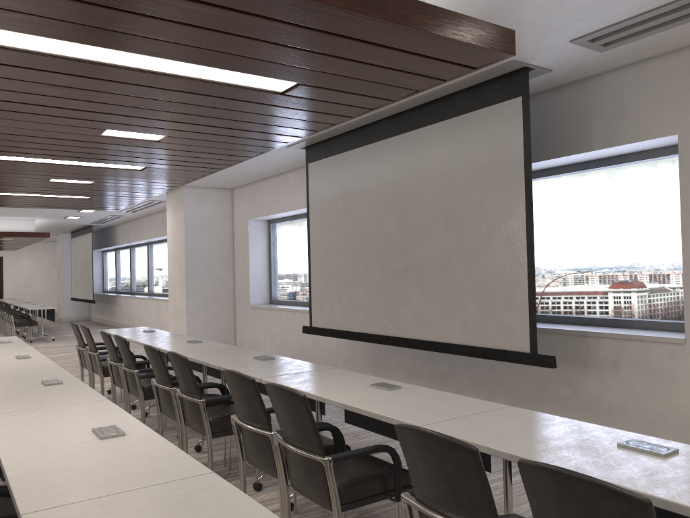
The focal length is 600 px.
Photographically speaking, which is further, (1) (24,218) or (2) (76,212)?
(1) (24,218)

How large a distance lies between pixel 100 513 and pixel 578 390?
409cm

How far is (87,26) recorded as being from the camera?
95.8 inches

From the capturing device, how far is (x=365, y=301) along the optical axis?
615cm

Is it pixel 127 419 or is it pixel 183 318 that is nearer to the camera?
pixel 127 419

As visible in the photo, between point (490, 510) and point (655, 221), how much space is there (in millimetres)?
3716

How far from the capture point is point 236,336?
10369 mm

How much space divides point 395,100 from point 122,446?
2.41 m

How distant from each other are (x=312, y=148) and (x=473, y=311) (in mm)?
3059

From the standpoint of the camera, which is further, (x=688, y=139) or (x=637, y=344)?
(x=637, y=344)

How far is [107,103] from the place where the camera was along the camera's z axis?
3.52 metres

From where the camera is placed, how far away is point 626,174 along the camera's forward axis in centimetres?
493

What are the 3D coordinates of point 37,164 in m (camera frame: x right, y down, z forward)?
(-2.74, -0.85, 5.32)

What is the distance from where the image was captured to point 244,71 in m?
3.02

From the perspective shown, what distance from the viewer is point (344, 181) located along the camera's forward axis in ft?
21.1

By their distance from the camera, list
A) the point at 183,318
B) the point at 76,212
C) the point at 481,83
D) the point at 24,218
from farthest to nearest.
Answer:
the point at 24,218 → the point at 76,212 → the point at 183,318 → the point at 481,83

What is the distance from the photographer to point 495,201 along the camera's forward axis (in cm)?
471

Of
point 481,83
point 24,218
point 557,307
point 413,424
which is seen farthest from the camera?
point 24,218

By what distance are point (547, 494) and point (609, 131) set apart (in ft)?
12.2

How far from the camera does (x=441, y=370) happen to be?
615 centimetres

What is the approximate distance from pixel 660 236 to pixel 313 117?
2.89m

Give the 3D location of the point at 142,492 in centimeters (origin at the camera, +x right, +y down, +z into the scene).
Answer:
(-62, 72, 184)

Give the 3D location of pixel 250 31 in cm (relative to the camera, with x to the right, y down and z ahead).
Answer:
(-40, -96, 251)
